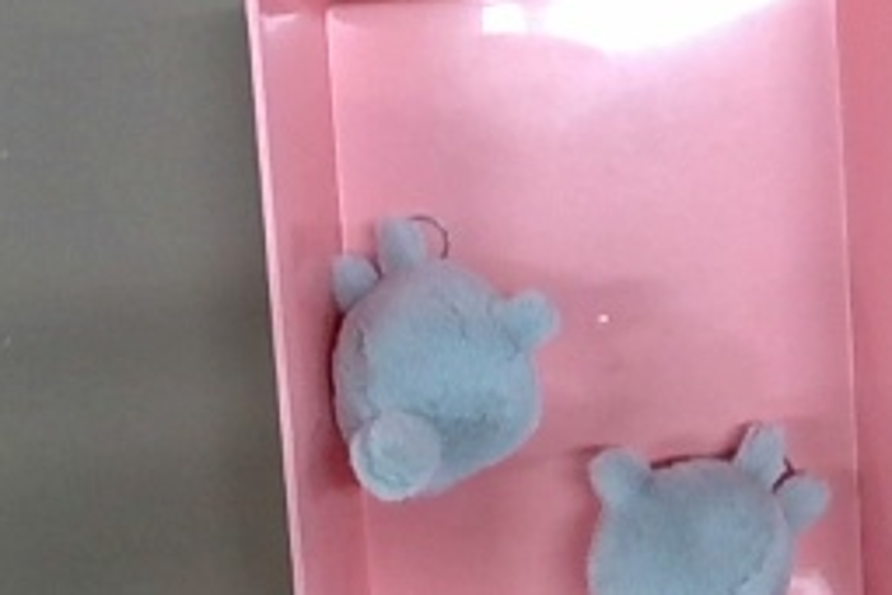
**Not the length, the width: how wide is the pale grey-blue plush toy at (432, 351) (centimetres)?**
approximately 7.8 cm

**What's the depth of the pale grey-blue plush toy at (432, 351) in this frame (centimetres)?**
approximately 52.3 cm

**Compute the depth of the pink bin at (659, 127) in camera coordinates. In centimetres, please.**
approximately 58.6 cm

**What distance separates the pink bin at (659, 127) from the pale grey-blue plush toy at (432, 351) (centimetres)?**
approximately 14.2 cm

